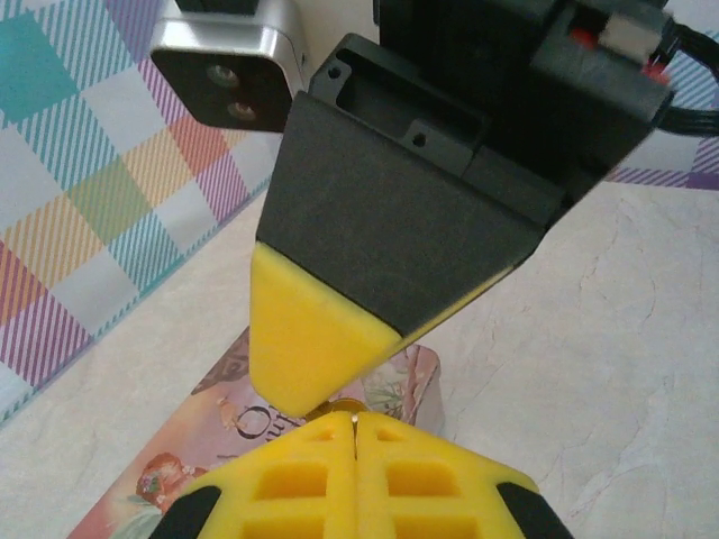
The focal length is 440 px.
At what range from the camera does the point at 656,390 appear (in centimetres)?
36.6

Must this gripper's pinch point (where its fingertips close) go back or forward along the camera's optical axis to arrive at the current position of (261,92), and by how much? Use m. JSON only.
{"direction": "forward", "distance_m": 0.045}

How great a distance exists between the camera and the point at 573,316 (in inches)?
17.34

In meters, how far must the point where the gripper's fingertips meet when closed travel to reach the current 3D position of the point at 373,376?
0.248

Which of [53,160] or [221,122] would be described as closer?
[221,122]

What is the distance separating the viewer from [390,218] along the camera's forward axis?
87 millimetres

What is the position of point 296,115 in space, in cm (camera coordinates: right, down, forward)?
(-1.2, -3.3, 9.2)

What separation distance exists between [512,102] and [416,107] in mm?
24

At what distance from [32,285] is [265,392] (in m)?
0.560

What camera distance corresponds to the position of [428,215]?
3.38 inches

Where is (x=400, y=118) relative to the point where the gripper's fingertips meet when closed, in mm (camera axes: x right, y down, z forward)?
(10, -71, 10)

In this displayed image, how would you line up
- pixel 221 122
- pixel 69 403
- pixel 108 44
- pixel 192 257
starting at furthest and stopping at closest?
pixel 192 257 → pixel 108 44 → pixel 69 403 → pixel 221 122

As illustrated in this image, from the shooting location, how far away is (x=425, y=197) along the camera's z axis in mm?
86

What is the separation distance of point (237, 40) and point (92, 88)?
0.546 meters

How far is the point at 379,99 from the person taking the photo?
0.105 meters

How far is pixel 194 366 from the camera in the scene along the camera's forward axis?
1.644 feet

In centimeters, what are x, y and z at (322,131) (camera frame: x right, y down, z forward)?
(-0.6, -2.9, 9.1)

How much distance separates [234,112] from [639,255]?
485 millimetres

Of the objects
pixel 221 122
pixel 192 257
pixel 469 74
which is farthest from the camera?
pixel 192 257

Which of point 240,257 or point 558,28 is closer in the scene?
point 558,28

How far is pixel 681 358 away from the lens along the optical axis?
15.03 inches

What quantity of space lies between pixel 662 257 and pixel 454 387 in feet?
0.906

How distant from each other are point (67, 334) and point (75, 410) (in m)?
0.125

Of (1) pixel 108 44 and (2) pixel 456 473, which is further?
(1) pixel 108 44

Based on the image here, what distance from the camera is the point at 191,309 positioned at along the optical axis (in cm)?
57.7

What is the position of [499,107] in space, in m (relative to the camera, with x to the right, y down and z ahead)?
(0.030, -0.034, 0.091)

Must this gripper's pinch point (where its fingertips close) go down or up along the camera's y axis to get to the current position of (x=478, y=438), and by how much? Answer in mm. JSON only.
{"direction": "down", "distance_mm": 106}
